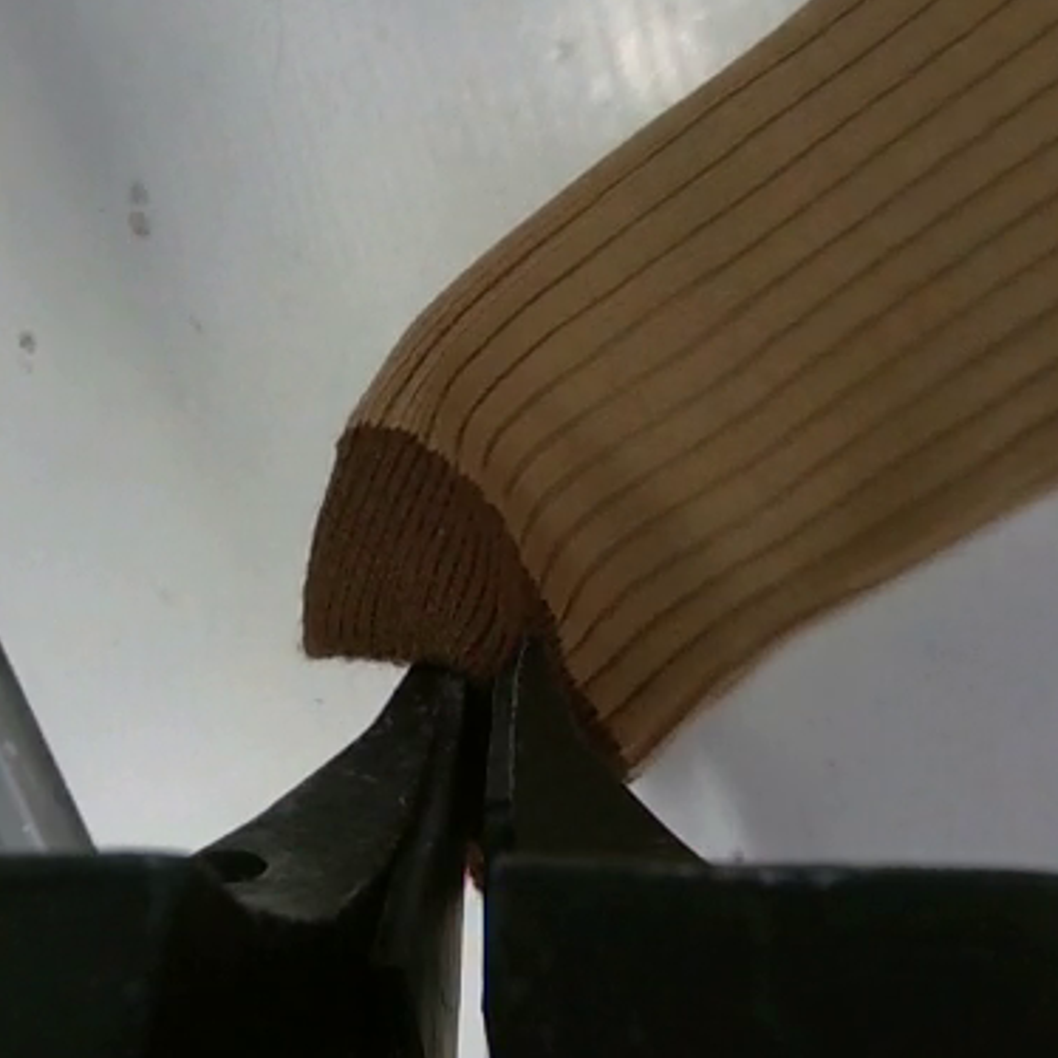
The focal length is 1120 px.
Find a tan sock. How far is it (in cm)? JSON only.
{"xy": [1056, 188], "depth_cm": 12.9}
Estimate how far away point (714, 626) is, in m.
0.16
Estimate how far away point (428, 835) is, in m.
0.08
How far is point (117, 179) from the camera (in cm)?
19.0
